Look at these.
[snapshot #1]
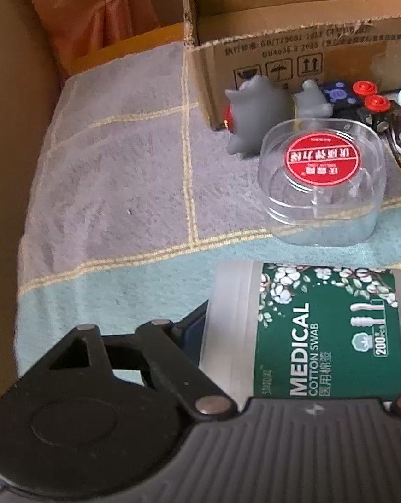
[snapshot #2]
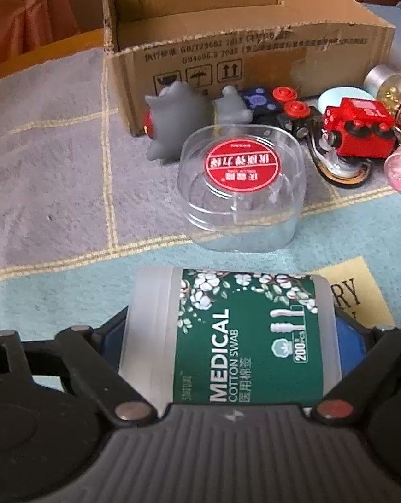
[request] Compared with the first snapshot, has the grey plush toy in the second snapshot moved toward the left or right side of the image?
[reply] Left
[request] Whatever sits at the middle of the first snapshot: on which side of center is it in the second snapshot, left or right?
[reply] Left
